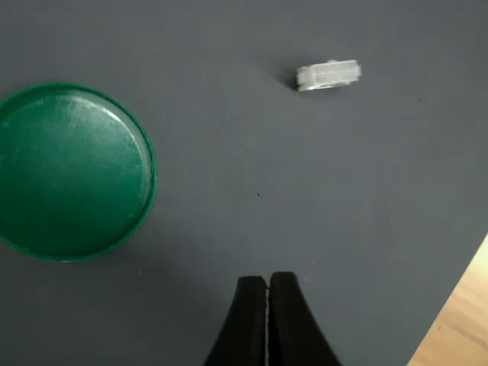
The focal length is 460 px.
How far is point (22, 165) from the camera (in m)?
0.22
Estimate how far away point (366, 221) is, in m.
0.26
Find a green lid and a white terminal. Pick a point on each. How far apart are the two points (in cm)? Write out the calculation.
Green lid: at (71, 171), depth ≈ 22.5 cm
White terminal: at (328, 75), depth ≈ 22.6 cm
Gap in the image plane ≈ 13.3 cm
Depth gap = 22.6 - 22.5 = 0.1 cm
Total distance = √(gap in the image plane² + depth gap²) = √(13.3² + 0.1²) = 13.3 cm
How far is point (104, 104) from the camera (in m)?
0.23
